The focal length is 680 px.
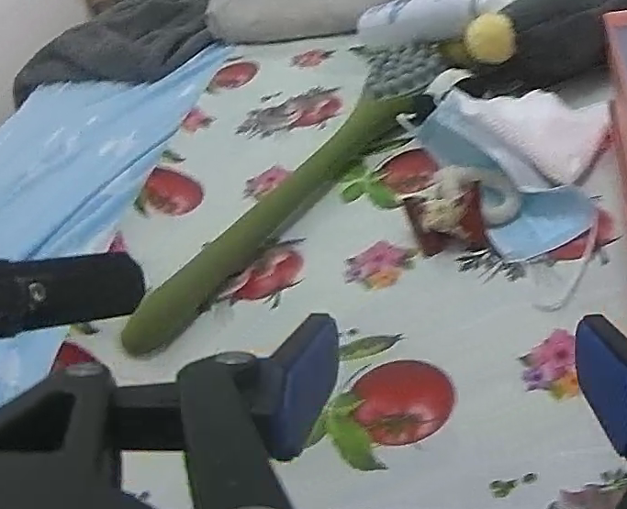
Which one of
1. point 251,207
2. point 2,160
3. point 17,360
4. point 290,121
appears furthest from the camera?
point 2,160

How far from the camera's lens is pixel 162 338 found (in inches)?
21.32

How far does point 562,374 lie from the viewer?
15.96 inches

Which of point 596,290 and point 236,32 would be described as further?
point 236,32

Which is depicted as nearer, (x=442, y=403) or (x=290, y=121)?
(x=442, y=403)

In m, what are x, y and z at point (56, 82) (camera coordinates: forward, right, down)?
(1.119, -0.464, -0.285)

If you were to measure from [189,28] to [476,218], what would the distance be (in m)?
0.690

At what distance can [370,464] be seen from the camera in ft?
1.335

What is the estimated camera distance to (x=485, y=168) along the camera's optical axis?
548mm

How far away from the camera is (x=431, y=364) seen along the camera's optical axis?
45.1cm

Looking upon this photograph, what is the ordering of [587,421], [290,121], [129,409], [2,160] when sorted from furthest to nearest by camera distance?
[2,160] → [290,121] → [587,421] → [129,409]

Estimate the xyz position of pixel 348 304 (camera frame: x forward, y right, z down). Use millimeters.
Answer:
(520, 26, 38)

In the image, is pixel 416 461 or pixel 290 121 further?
pixel 290 121

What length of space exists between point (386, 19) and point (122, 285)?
0.632m

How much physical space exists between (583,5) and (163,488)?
559 mm

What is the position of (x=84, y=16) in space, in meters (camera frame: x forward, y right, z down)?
(2.021, -0.764, -0.728)

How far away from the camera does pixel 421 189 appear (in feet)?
1.975

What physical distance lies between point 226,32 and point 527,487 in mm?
816

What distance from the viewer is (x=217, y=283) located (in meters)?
0.572

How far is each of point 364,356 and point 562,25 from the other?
36.7 cm

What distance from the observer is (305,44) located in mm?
911

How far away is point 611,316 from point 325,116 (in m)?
0.425

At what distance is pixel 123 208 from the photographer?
716 millimetres
